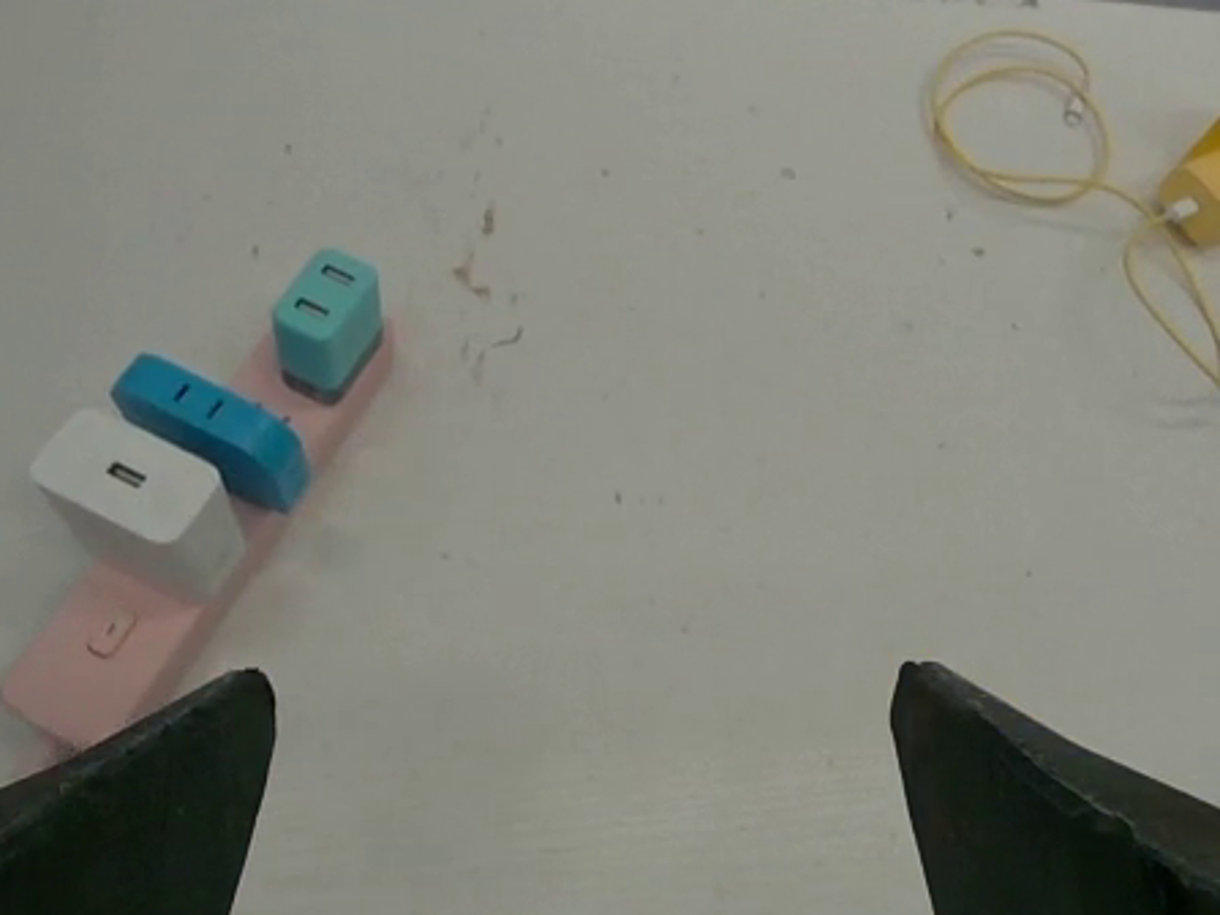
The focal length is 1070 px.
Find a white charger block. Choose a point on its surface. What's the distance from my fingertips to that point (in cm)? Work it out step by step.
Where the fingertips would meet: pixel (585, 680), depth ≈ 14.8 cm
White charger block: pixel (151, 507), depth ≈ 33.2 cm
Forward = object depth - fingertip depth = 33.2 - 14.8 = 18.4 cm
Right of the fingertips ≈ -14.7 cm
Down from the fingertips ≈ -2.3 cm
Total distance = √(forward² + right² + down²) = √(18.4² + (-14.7)² + (-2.3)²) = 23.7 cm
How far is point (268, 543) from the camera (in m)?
0.410
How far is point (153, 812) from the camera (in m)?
0.110
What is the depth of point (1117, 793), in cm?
9.6
